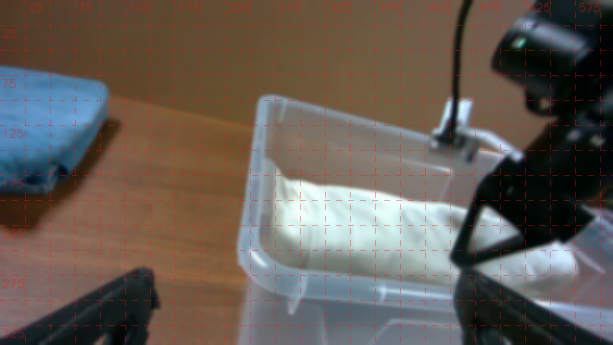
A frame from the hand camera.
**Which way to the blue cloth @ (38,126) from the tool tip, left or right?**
left

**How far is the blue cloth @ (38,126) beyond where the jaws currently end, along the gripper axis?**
0.256m

